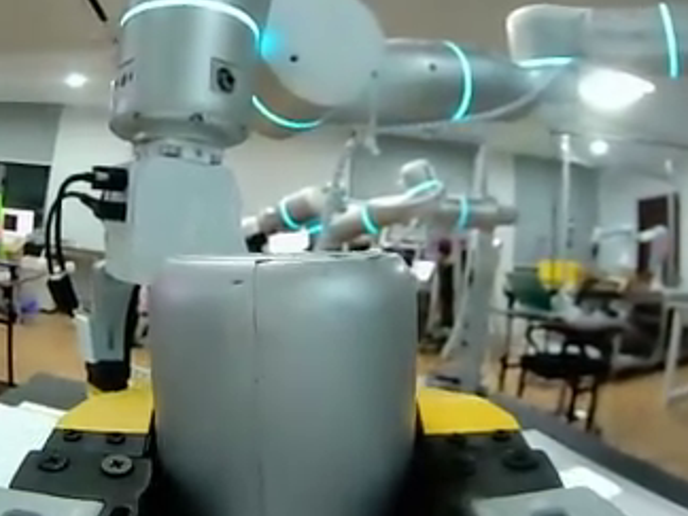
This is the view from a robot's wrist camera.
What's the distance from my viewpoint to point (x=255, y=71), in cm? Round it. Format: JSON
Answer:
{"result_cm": 27}
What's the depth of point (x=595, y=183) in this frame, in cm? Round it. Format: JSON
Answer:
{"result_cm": 483}
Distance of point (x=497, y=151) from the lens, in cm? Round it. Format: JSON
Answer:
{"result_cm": 553}
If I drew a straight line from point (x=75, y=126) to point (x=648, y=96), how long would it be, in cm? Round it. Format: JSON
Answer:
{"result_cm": 606}
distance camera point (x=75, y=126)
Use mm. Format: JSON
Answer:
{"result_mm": 4160}
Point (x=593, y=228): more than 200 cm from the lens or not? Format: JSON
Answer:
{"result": true}
